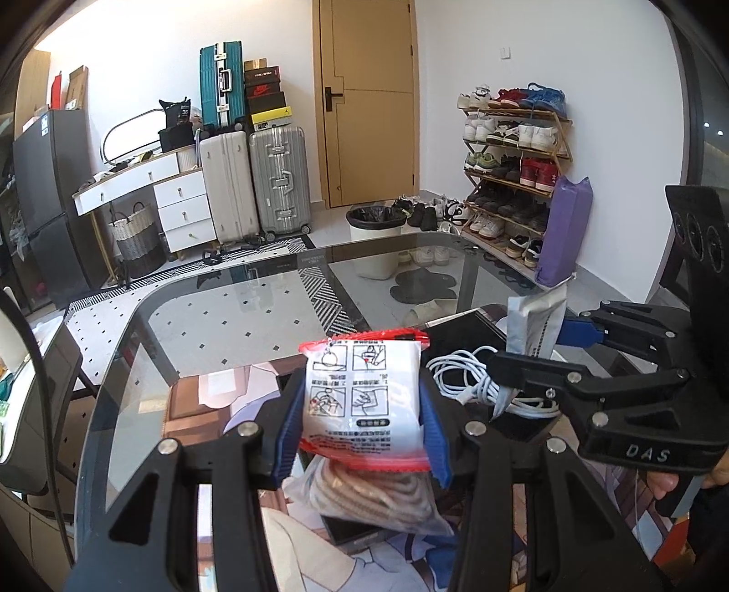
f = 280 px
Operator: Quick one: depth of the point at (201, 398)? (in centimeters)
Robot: 24
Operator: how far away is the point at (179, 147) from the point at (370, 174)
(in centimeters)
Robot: 159
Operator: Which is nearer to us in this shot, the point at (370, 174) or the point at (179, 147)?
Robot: point at (179, 147)
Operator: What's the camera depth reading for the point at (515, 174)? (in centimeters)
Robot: 127
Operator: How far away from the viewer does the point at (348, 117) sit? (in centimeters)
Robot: 192
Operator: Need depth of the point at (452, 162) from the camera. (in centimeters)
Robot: 200
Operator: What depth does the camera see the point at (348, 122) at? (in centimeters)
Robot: 194
